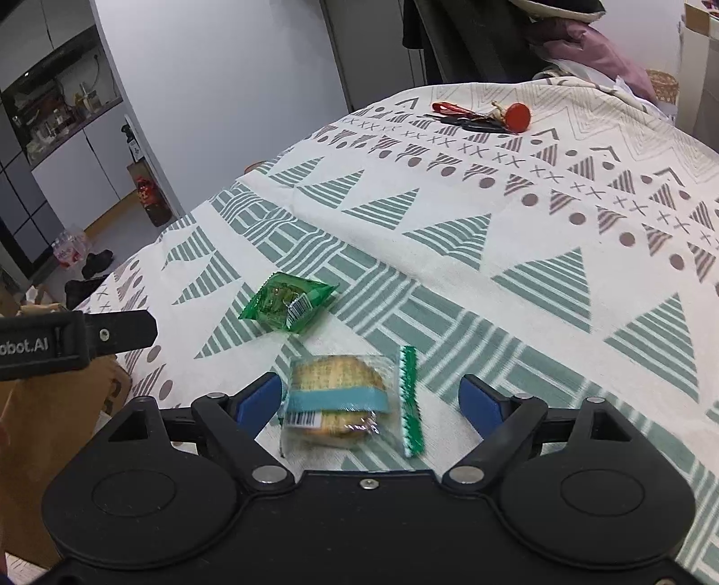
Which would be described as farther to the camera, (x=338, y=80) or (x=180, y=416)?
(x=338, y=80)

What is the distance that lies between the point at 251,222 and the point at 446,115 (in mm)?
321

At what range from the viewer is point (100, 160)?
64.40 inches

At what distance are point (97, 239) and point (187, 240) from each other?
7.111 feet

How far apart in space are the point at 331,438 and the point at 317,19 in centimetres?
165.5

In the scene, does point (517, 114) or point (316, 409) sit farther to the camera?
point (517, 114)

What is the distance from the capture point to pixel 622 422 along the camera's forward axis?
0.065 m

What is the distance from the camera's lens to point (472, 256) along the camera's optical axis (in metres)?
0.230

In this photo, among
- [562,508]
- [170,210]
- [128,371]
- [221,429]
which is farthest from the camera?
[170,210]

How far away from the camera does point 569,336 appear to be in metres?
0.166

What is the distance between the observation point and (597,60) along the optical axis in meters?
0.410

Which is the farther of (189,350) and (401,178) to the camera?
(401,178)

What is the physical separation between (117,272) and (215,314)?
241mm

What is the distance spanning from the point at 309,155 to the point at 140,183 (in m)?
1.462

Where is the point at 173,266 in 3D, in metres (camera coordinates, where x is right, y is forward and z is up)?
(-0.221, 0.333, 0.033)

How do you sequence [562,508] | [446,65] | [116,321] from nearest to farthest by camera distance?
[562,508] → [116,321] → [446,65]

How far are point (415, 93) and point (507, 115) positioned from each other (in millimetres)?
232

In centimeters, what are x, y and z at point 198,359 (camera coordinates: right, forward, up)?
(-13.1, 23.1, -4.9)

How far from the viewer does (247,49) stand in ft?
3.379

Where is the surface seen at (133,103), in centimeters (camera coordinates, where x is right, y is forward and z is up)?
(-86.9, 85.1, 70.7)

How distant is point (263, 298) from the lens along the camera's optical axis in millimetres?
226

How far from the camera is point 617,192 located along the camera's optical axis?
0.799 feet

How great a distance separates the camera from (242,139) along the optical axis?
4.070 ft
